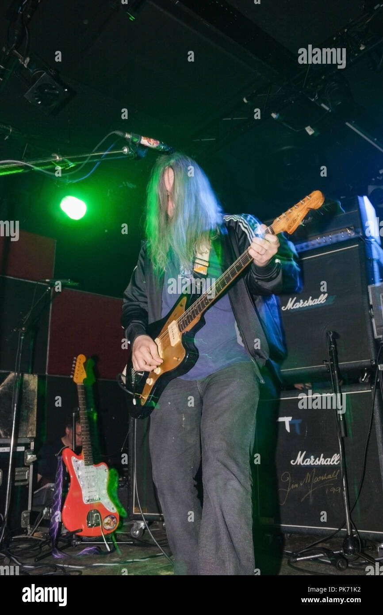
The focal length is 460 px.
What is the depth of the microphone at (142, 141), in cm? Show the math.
Opposite edges: (113, 133), (171, 148)
Physical span across the line of sight ≈ 32.1 cm
Span in pixels = √((171 − 113)² + (148 − 133)²) = 60 px
Distance from the camera = focal length × physical span ÷ span in pixels = 460 × 32.1 ÷ 60 = 246.1 cm
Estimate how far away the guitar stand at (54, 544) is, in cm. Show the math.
Opposite edges: (37, 557), (73, 557)
Physical span across the line of sight ≈ 30.4 cm
Span in pixels = 73 − 37 = 36 px
Distance from the camera = focal length × physical span ÷ span in pixels = 460 × 30.4 ÷ 36 = 388.4 cm
